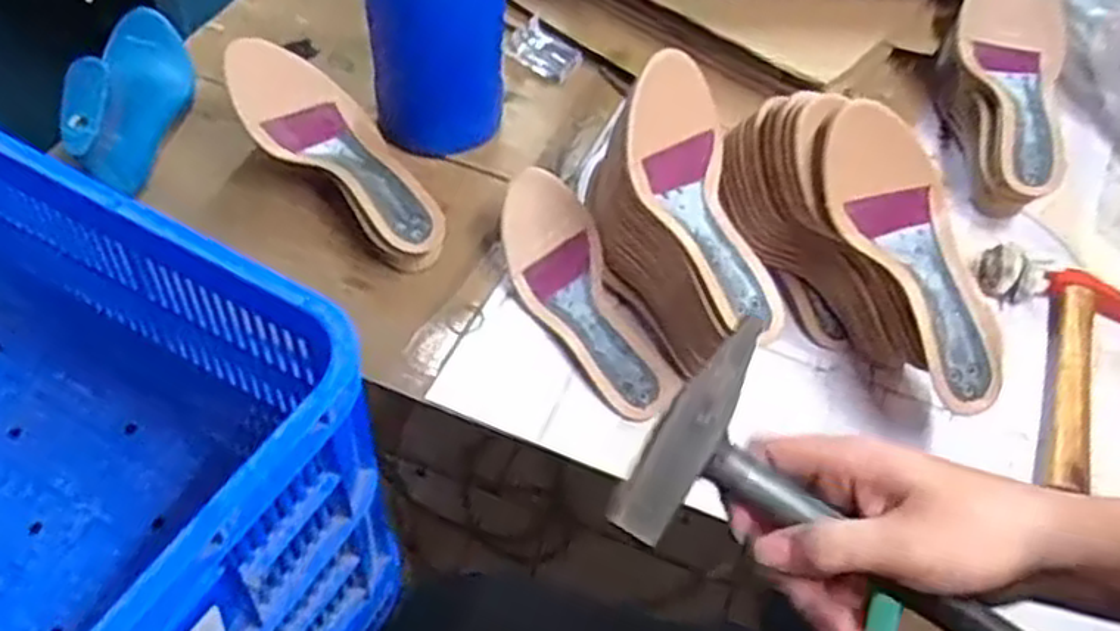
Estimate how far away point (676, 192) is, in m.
0.678
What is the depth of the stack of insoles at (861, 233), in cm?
71.5
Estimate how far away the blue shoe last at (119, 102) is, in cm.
86.1
